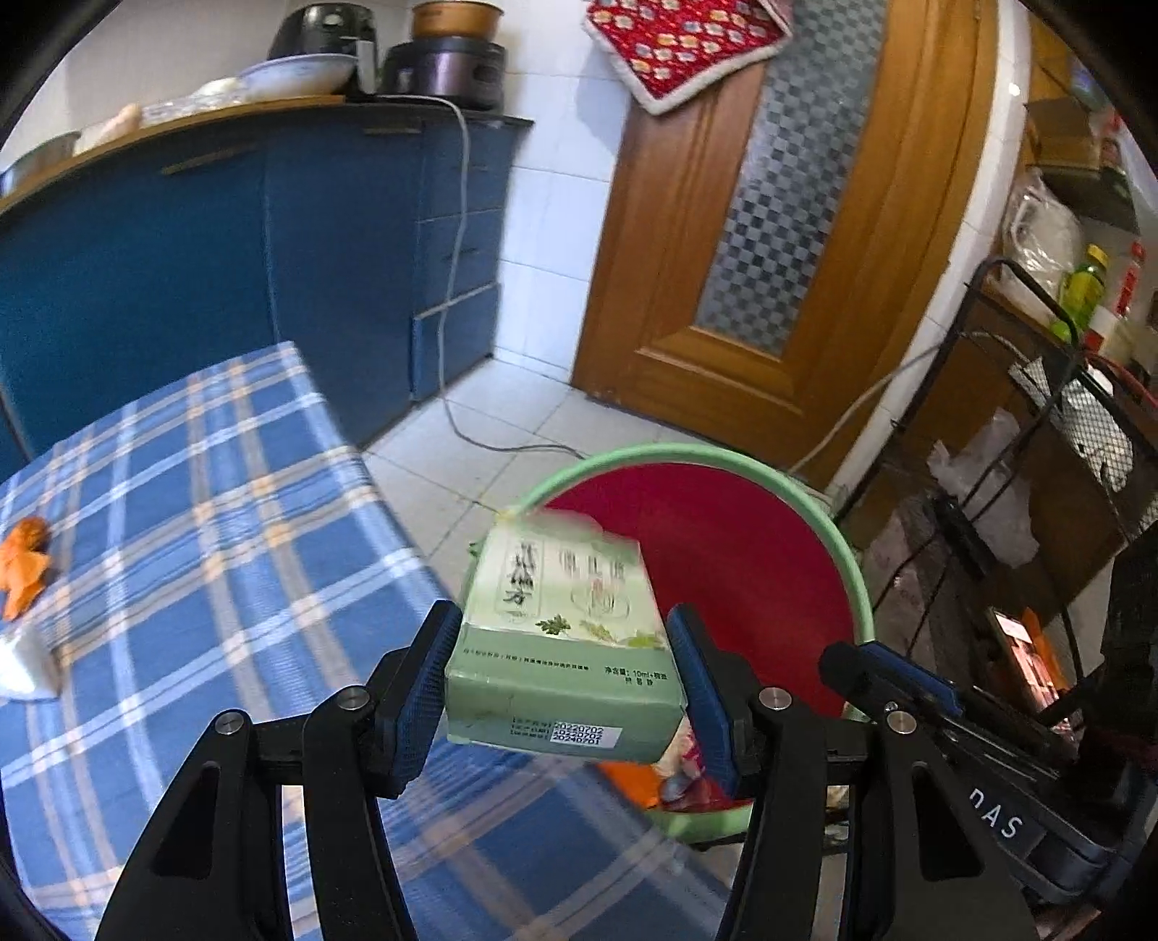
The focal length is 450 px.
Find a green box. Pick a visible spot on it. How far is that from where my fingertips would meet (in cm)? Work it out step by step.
Where the fingertips would meet: pixel (568, 611), depth ≈ 13.1 cm
Green box: pixel (561, 661), depth ≈ 9.8 cm
Forward = object depth - fingertip depth = 9.8 - 13.1 = -3.3 cm
Right of the fingertips ≈ -0.2 cm
Down from the fingertips ≈ 0.4 cm
Distance = sqrt(forward^2 + right^2 + down^2) = sqrt((-3.3)^2 + (-0.2)^2 + 0.4^2) = 3.3 cm
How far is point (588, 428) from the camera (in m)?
1.245
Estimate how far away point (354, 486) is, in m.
0.214
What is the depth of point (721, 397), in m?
1.165
